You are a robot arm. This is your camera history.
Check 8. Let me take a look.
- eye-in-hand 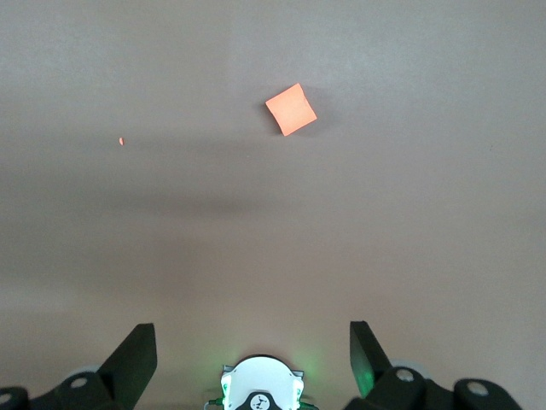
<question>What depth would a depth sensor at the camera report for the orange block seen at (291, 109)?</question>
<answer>21.8 inches.</answer>
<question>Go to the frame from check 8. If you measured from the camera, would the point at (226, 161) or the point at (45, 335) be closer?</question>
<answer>The point at (226, 161).</answer>
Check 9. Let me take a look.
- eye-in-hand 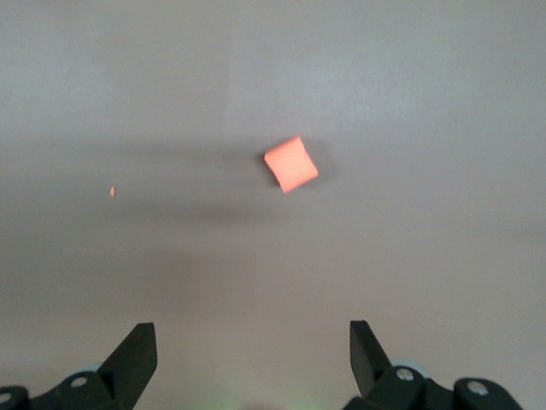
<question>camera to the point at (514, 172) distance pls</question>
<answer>21.1 inches.</answer>
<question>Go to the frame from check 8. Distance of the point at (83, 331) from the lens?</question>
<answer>29.1 inches.</answer>
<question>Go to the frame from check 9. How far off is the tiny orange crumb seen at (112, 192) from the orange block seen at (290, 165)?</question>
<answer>12.2 inches.</answer>
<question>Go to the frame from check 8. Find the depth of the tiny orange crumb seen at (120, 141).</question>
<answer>23.5 inches.</answer>
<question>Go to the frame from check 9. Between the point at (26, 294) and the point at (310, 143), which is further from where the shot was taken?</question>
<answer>The point at (26, 294).</answer>
